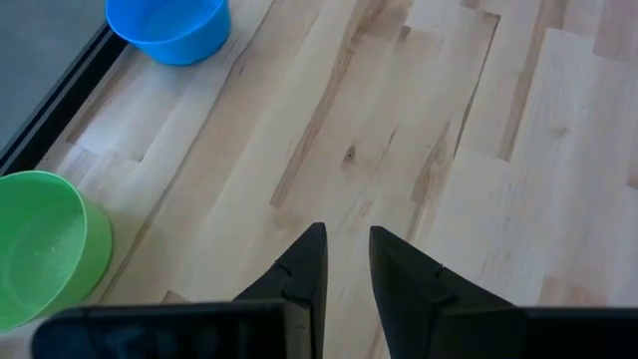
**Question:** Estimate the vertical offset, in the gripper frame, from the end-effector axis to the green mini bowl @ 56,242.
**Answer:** 8.9 cm down.

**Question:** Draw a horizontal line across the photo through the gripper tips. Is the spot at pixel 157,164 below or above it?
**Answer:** Above.

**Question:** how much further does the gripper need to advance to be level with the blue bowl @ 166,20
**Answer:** 29.6 cm.

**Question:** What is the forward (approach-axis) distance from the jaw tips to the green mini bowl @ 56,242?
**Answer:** 14.6 cm.

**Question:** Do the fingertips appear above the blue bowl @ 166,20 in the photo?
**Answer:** No.

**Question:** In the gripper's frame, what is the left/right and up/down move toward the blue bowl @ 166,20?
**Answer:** 18.2 cm left, 10.3 cm up.

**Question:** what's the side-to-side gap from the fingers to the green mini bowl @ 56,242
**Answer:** 24.2 cm left.

